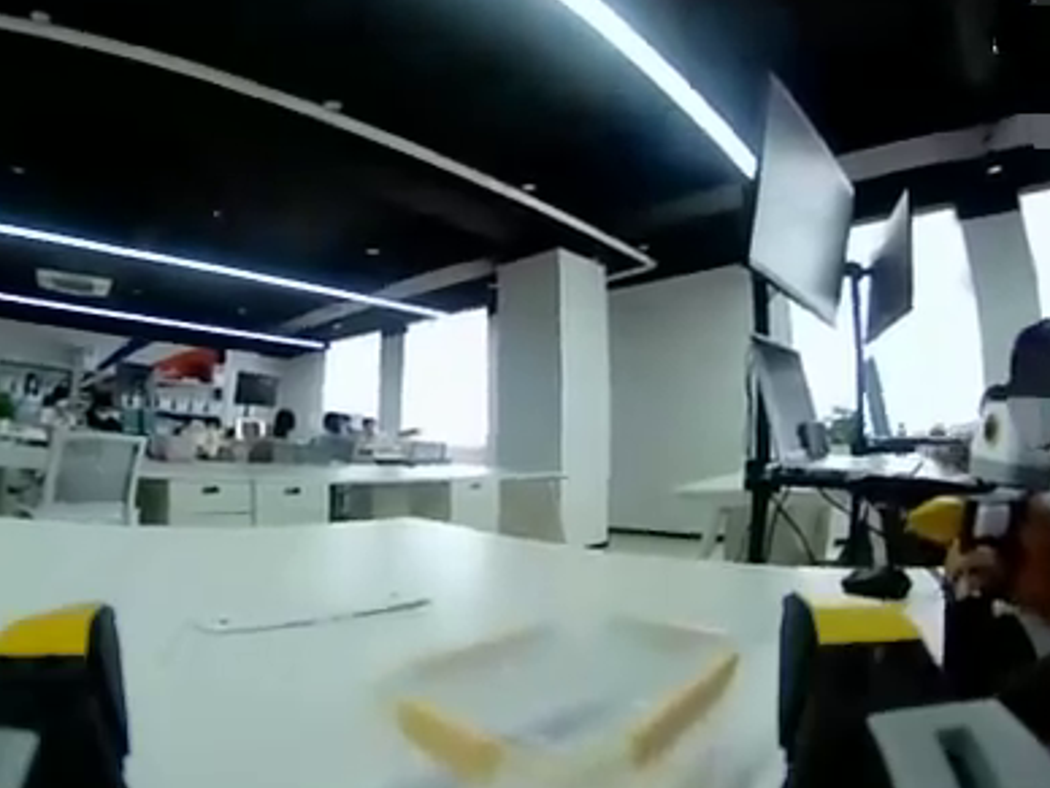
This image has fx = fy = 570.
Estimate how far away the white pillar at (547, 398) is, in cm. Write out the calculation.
Actual size ≈ 103.4 cm
Edge pixels: (496, 398), (610, 398)
Apparent size = 610 - 496 = 114 px
Distance from the camera = focal length * actual size / apparent size = 570 * 103.4 / 114 = 517.0 cm
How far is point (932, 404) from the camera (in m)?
3.41
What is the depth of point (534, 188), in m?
4.14
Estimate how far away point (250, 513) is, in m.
2.47
